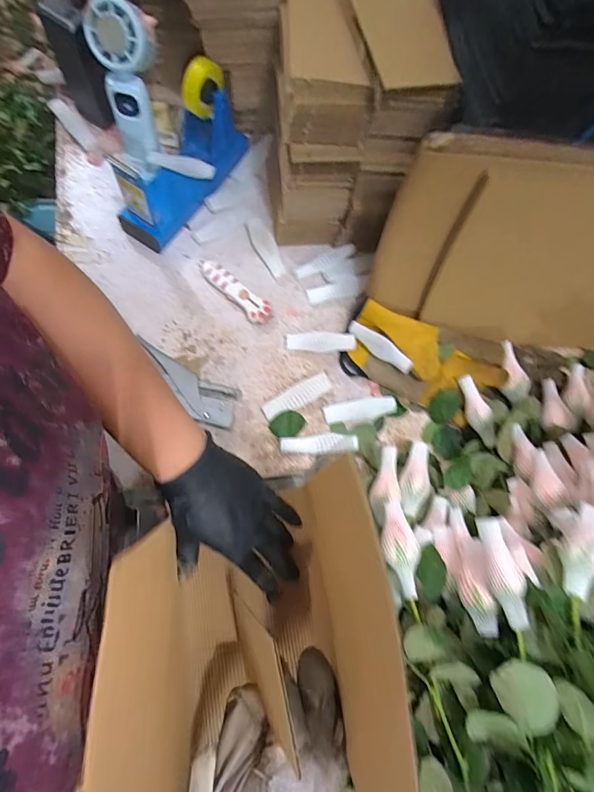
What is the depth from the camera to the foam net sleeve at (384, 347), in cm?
51.5
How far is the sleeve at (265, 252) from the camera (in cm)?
56.1
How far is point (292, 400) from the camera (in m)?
0.502
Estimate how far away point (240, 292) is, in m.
0.531
